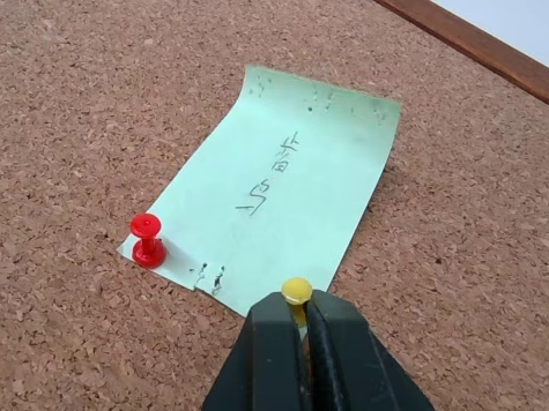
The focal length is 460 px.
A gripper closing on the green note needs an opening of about five centimetres.
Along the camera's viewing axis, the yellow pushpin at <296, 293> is ten centimetres out.
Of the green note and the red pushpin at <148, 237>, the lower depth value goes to the red pushpin.
